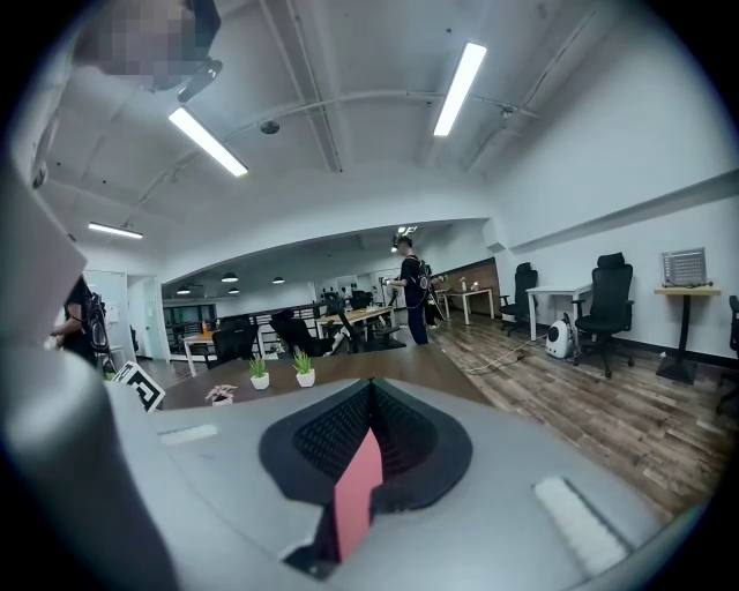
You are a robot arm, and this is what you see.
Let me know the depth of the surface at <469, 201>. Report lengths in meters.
2.696 m
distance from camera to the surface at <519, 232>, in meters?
2.258 m
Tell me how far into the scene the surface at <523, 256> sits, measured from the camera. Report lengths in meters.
2.360 m
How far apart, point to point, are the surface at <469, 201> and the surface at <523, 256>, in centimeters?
134.9 cm
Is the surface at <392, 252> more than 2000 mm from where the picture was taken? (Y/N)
Y
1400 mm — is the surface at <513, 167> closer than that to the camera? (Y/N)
N
